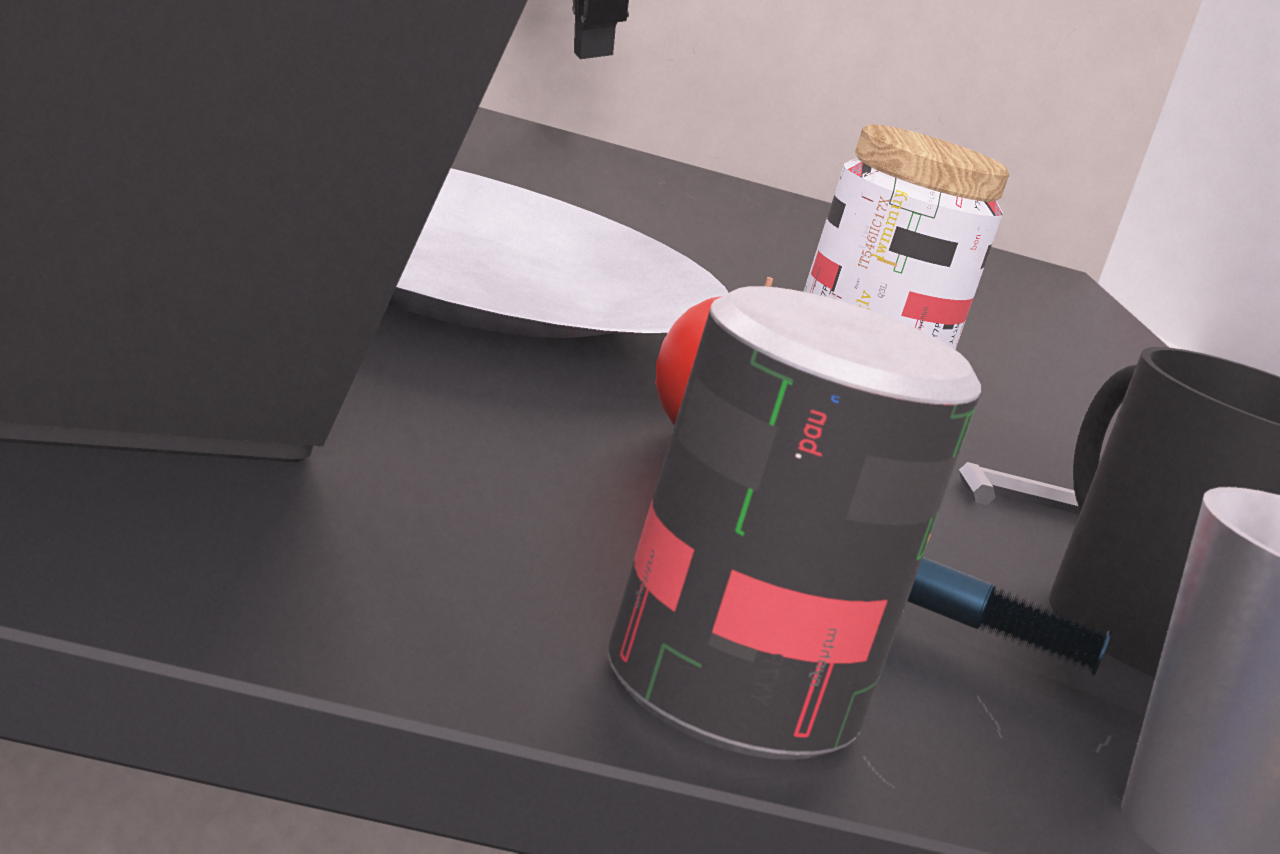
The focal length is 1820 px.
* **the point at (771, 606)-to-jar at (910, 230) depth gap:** 344 millimeters
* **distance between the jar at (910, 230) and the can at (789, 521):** 377 millimeters
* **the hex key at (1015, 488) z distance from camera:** 763 millimeters
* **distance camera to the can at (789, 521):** 455 millimeters
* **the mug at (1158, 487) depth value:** 608 millimeters
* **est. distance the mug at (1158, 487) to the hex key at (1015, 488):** 156 millimeters
